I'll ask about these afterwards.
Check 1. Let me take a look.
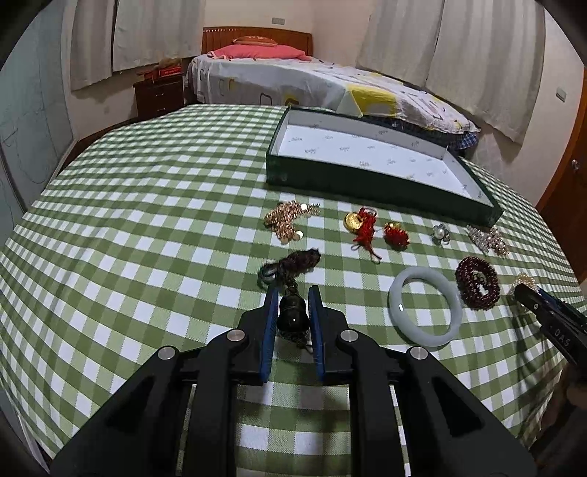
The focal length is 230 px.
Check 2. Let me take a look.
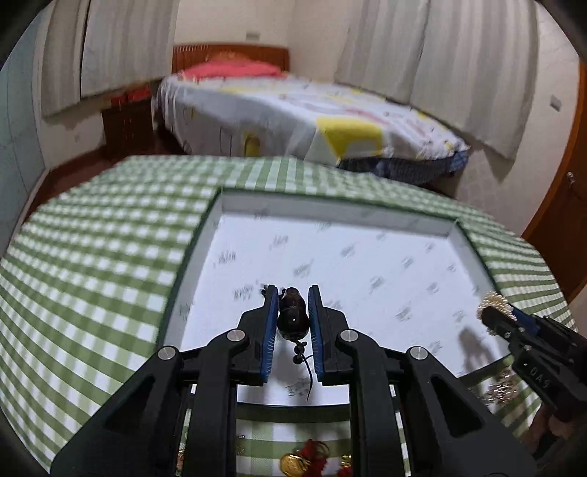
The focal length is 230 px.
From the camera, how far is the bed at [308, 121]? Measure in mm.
It's roughly 418 millimeters from the lens.
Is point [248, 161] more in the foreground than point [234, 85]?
Yes.
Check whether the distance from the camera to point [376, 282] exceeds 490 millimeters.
No.
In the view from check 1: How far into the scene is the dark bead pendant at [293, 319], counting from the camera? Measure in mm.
About 99 millimeters from the camera.
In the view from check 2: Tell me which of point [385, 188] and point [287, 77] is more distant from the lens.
I'd go with point [287, 77].
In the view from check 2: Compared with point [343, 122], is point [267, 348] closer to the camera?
Yes.
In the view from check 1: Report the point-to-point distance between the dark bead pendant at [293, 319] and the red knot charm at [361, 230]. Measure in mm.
About 116 millimeters.
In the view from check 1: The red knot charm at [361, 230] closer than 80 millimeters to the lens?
No.
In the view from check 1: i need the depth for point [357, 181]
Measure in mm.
219 millimeters or so.
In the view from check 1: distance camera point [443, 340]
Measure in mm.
Maybe 124 millimeters.
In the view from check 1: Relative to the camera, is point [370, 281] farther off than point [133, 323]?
Yes.
